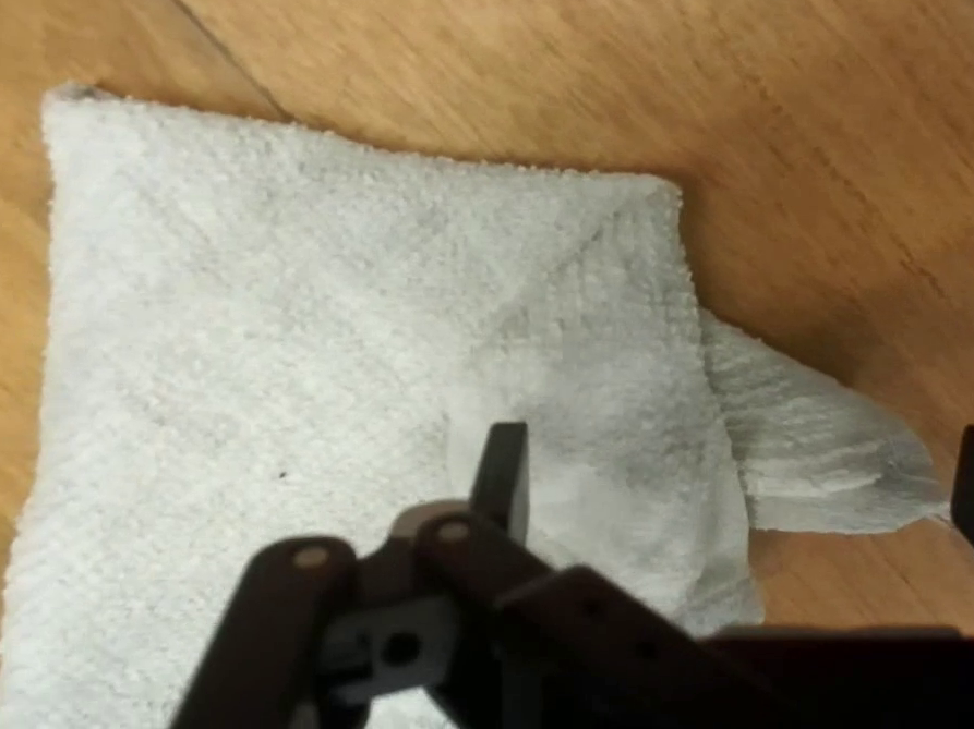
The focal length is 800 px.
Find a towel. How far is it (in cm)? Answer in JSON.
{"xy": [265, 338], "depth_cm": 20.4}
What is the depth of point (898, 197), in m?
0.20
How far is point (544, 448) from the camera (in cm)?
19.6
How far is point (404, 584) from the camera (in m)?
0.11
